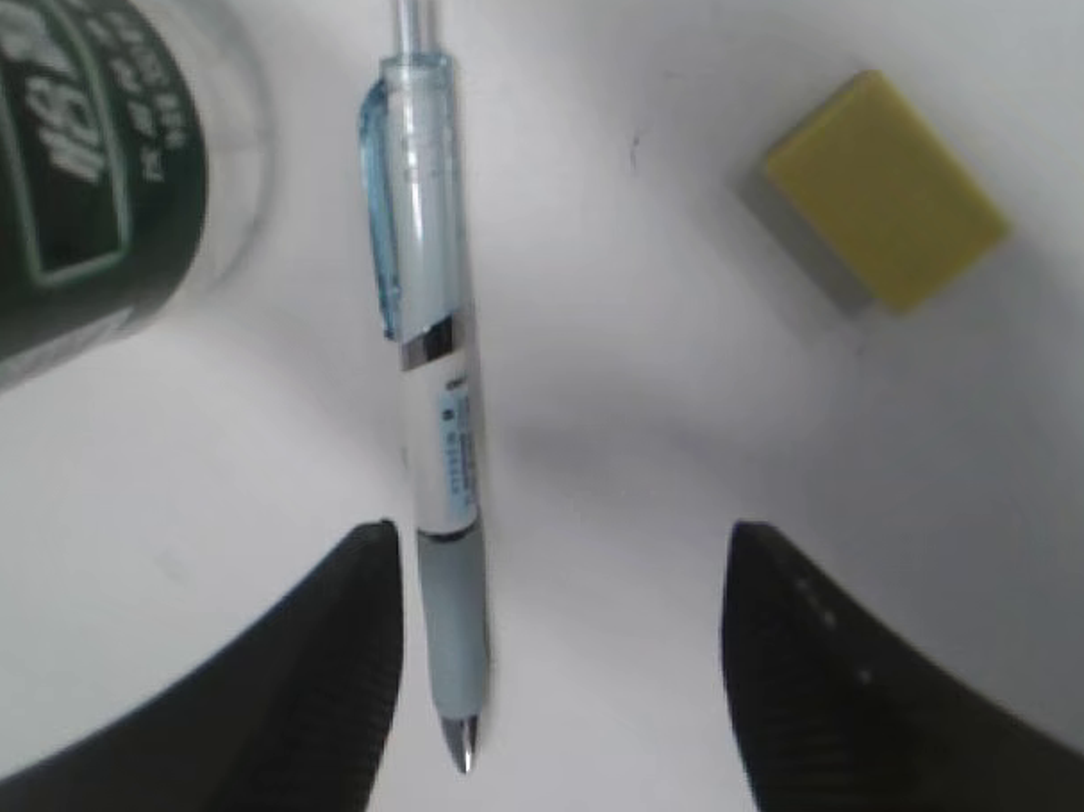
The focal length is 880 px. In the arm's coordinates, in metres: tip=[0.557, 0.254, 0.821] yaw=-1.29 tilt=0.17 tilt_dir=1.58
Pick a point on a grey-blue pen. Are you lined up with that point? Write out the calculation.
Grey-blue pen: at (409, 161)
Spot straight below the gripper: (591, 454)
Offset right in the image: about -0.031 m
Offset up in the image: about 0.052 m
Image right, in the arm's axes = (cos(yaw), sin(yaw)) = (cos(-1.29), sin(-1.29)) = (0.277, -0.961)
Image up, in the arm's axes = (-sin(yaw), cos(yaw)) = (0.961, 0.277)
Move = offset right * image right + offset up * image up = -0.031 * (0.277, -0.961) + 0.052 * (0.961, 0.277) = (0.041, 0.044) m
Target = tip + move = (0.557, 0.254) + (0.041, 0.044) = (0.598, 0.298) m
Distance to move = sqrt(0.041^2 + 0.044^2) = 0.060 m
Lined up (within 0.02 m)? 0.060 >= 0.02, so no
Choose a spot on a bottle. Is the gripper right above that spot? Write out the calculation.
Bottle: at (120, 138)
Spot straight below the gripper: (591, 454)
Offset right in the image: about -0.054 m
Offset up in the image: about 0.058 m
Image right, in the arm's axes = (cos(yaw), sin(yaw)) = (cos(-1.29), sin(-1.29)) = (0.277, -0.961)
Image up, in the arm's axes = (-sin(yaw), cos(yaw)) = (0.961, 0.277)
Move = offset right * image right + offset up * image up = -0.054 * (0.277, -0.961) + 0.058 * (0.961, 0.277) = (0.041, 0.068) m
Target = tip + move = (0.557, 0.254) + (0.041, 0.068) = (0.598, 0.322) m
Distance to move = sqrt(0.041^2 + 0.068^2) = 0.079 m
Lined up (within 0.02 m)? 0.079 >= 0.02, so no
